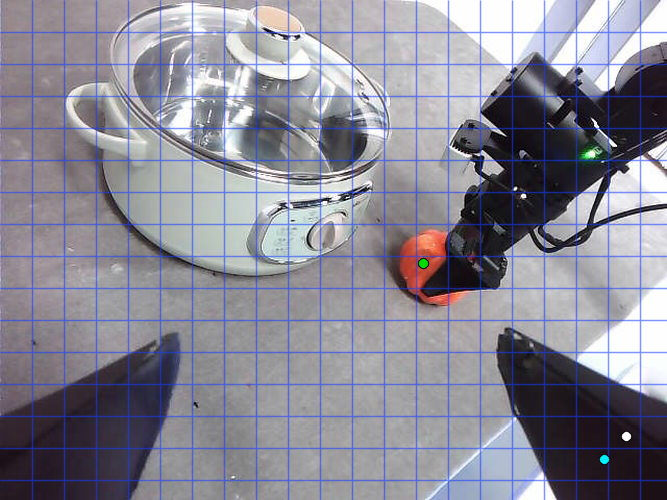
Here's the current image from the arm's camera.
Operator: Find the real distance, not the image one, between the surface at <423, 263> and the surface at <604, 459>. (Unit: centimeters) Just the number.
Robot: 39.2
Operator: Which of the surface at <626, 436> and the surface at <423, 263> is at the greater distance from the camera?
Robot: surface at <423, 263>
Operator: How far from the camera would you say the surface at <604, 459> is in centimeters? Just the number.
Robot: 9.0
